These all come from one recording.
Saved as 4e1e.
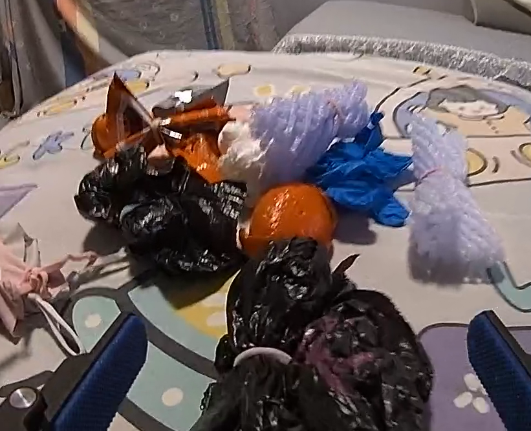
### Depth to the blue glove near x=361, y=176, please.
25.8cm.

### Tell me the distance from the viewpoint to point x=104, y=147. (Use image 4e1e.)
35.4cm.

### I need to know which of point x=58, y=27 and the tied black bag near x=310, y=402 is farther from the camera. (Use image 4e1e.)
Point x=58, y=27.

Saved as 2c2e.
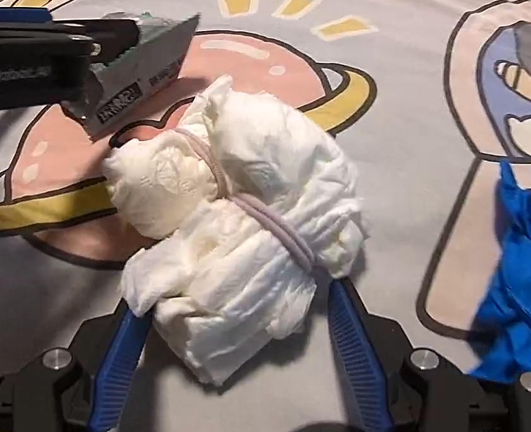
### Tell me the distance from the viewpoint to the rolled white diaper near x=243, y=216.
10.7cm.

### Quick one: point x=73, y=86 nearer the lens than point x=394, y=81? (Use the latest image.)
Yes.

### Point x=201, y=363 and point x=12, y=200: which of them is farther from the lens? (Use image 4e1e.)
Point x=12, y=200.

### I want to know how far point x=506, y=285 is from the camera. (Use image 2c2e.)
10.6cm.

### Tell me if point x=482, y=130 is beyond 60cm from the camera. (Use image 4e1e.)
No.

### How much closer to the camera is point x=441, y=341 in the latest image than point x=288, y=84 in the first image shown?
35.3cm.

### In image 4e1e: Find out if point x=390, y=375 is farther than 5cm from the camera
Yes.

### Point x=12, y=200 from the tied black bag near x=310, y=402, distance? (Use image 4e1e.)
32.2cm.

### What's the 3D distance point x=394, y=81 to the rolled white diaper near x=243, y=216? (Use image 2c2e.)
12.7cm.

